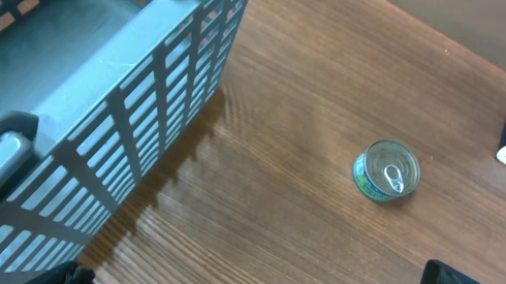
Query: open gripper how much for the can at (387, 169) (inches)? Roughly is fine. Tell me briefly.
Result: The width across the can at (387, 169) works out to 3 in.
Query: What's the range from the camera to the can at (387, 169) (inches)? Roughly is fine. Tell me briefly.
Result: Seen from the camera, the can at (387, 169) lies at a depth of 16 in.
